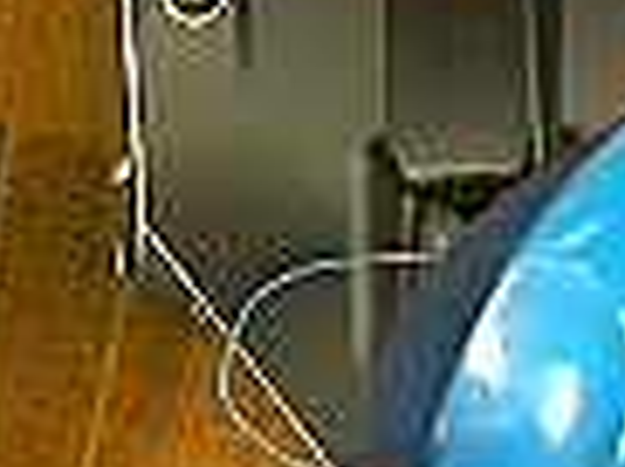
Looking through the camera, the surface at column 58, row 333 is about 82.2 centimetres away.
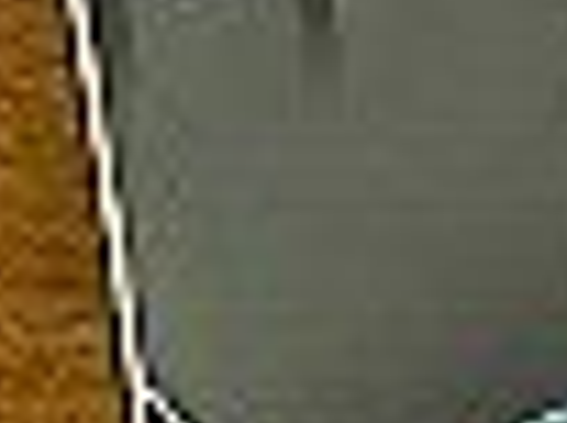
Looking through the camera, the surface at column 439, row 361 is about 39.9 centimetres away.
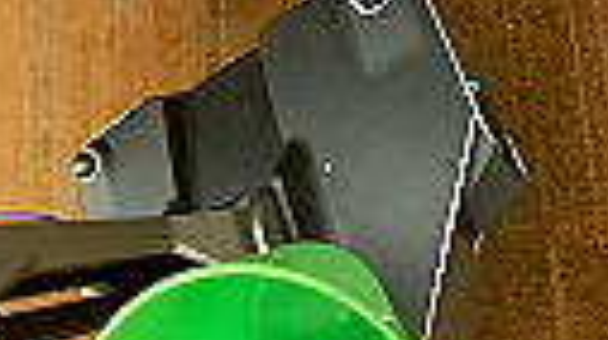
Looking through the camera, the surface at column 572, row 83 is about 63.1 centimetres away.
